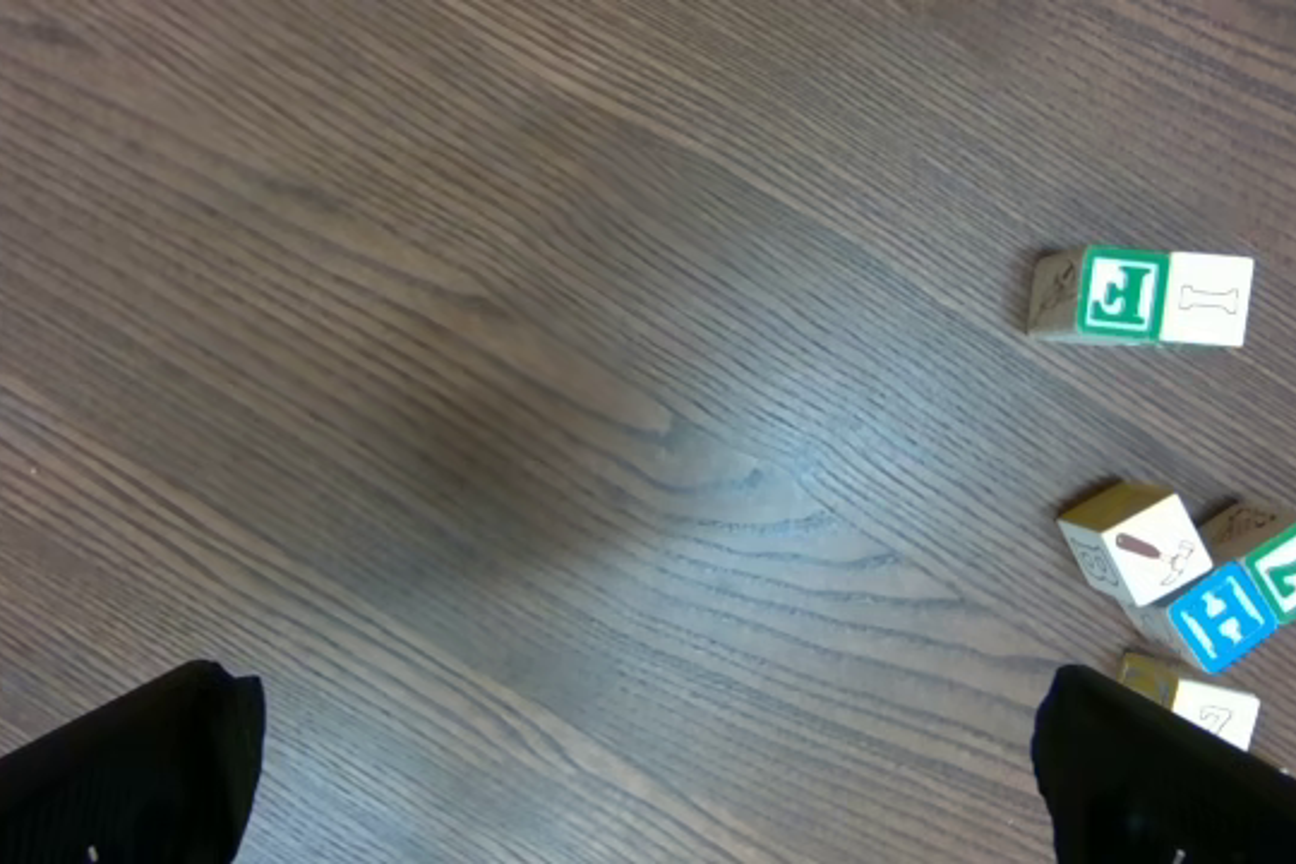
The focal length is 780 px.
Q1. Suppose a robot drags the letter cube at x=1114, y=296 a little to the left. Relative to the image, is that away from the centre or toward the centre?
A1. toward the centre

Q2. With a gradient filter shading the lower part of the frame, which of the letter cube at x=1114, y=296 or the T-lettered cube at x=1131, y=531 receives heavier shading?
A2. the T-lettered cube

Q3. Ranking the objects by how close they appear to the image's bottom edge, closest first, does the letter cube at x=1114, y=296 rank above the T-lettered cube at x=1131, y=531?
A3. no

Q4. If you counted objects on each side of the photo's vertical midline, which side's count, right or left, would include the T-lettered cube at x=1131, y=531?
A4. right

